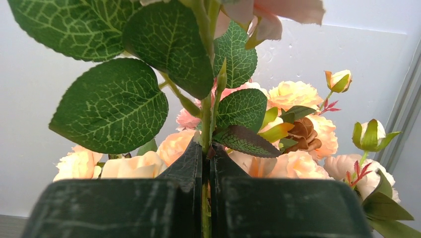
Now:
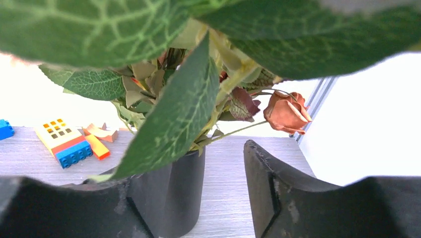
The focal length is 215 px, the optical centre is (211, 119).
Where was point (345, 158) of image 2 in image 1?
out of view
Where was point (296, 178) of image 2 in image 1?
on the gripper
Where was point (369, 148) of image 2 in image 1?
out of view
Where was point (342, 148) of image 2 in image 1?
out of view
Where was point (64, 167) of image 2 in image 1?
out of view
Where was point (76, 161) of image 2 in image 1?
out of view
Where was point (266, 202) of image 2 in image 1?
on the gripper
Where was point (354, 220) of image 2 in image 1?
on the gripper
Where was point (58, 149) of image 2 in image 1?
out of view
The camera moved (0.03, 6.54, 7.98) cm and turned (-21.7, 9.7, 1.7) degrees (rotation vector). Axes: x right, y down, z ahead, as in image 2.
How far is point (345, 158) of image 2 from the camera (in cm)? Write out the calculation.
Match in image 1: out of view, so can't triangulate
Depth by eye ≈ 48.2 cm
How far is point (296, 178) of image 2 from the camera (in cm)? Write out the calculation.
Match in image 1: it moves with the camera, so can't triangulate
Depth by eye ≈ 7.9 cm
